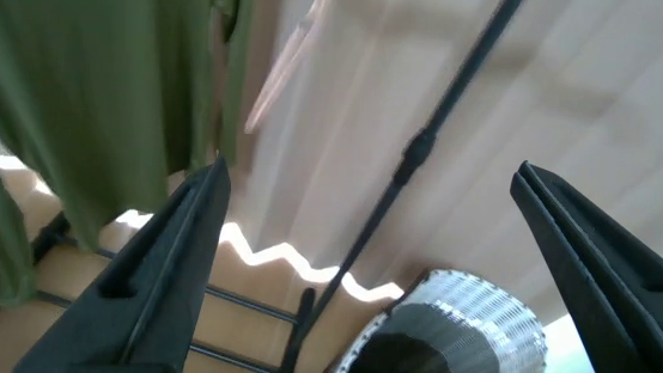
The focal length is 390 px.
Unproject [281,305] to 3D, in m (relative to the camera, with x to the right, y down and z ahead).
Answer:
(-0.137, 0.332, 1.093)

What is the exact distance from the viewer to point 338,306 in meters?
1.153

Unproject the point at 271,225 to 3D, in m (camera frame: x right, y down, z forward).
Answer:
(-0.166, 0.109, 1.097)

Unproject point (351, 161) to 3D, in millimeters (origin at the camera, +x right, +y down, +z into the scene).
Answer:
(45, -54, 876)

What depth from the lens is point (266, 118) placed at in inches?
31.87

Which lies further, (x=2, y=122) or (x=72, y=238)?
(x=72, y=238)

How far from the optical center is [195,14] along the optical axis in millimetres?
631

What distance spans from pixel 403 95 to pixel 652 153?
498 millimetres

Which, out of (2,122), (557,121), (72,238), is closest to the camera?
(2,122)

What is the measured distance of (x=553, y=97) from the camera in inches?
27.16

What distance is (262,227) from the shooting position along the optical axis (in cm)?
110.8

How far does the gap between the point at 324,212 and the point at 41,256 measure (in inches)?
27.73

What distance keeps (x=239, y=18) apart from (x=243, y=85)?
122mm

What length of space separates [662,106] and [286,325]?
96.4cm

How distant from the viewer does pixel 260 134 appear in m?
0.845

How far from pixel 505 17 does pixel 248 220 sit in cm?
84.4

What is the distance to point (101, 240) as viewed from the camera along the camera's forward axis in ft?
3.387

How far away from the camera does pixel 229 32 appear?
2.179ft

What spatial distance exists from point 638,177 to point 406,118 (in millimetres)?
493

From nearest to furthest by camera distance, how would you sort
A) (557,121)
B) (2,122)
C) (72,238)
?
(2,122) < (557,121) < (72,238)

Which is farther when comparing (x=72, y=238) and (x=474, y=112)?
(x=72, y=238)

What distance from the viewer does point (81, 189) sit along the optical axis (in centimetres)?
72.4

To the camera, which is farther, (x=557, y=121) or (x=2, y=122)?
(x=557, y=121)
